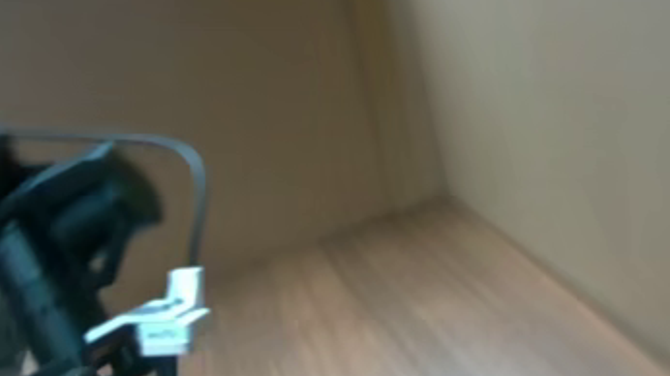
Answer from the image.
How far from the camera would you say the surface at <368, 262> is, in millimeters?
1081 millimeters.
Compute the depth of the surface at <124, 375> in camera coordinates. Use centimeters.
The depth is 50.4 centimeters.
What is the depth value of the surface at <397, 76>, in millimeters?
Roughly 1140 millimeters.
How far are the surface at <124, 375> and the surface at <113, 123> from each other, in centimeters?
Approximately 65.6 centimeters.
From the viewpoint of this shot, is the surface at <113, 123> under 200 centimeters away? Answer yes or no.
Yes
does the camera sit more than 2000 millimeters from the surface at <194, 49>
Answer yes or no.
No
